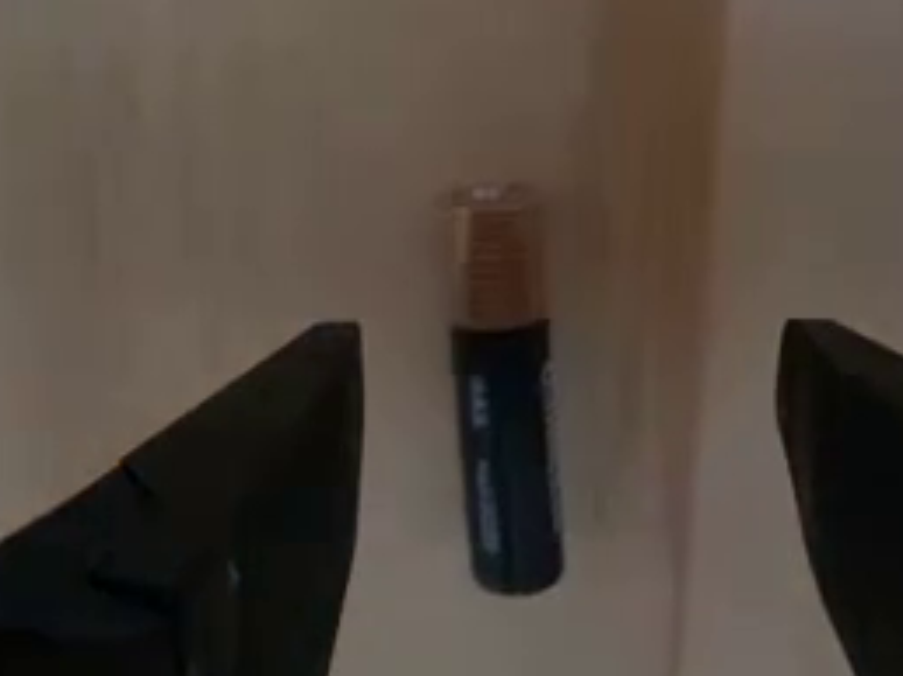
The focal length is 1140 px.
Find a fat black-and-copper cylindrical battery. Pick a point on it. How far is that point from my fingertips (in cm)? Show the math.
Where the fingertips would meet: pixel (564, 373), depth ≈ 11.0 cm
Fat black-and-copper cylindrical battery: pixel (502, 334), depth ≈ 11.7 cm
Forward = object depth - fingertip depth = 11.7 - 11.0 = 0.7 cm
Right of the fingertips ≈ -0.6 cm
Down from the fingertips ≈ -0.3 cm
Distance = √(forward² + right² + down²) = √(0.7² + (-0.6)² + (-0.3)²) = 1.0 cm
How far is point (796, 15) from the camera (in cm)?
11.4
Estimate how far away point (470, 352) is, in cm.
11.7
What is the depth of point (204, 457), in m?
0.07
